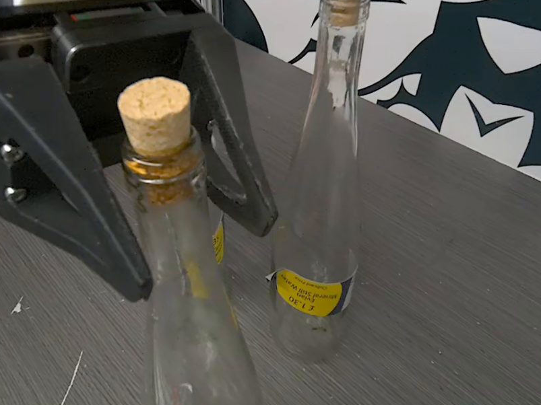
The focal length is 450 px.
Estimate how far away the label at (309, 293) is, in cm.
36.2
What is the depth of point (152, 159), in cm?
13.8
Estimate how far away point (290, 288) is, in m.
0.36
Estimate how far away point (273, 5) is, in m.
0.87
